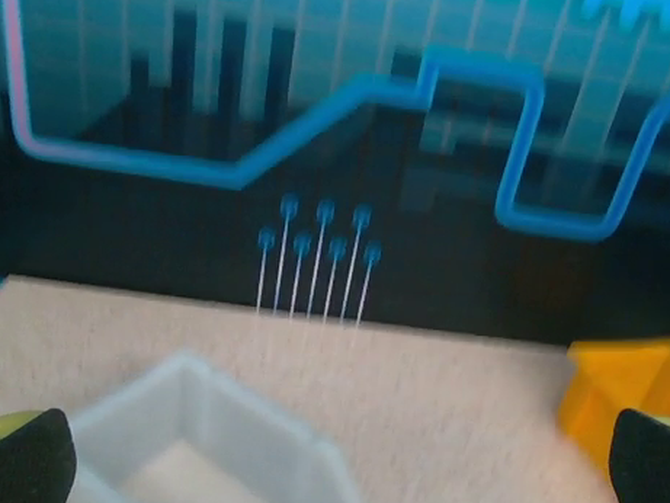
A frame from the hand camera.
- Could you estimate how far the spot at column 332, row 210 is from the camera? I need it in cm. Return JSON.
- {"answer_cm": 57.2}
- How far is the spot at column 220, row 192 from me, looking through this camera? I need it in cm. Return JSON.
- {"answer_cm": 56.5}
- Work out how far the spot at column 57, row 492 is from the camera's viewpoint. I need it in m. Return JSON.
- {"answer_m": 0.090}
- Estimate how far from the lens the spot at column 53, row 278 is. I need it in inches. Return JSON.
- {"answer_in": 24.1}
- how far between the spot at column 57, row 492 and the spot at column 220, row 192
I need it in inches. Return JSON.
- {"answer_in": 19.3}
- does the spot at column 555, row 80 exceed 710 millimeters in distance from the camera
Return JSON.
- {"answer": false}
